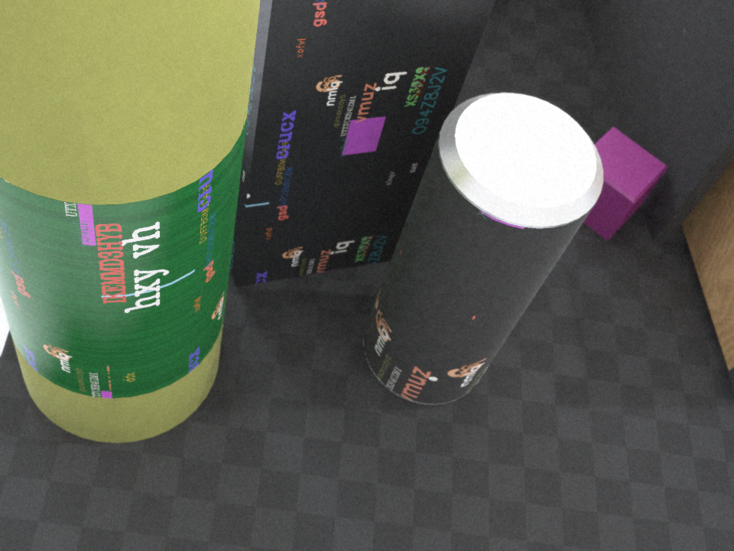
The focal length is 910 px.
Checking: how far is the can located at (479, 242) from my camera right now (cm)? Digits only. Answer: 27.9
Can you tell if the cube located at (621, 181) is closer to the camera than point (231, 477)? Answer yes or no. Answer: No.
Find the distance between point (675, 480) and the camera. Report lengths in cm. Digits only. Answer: 37.9
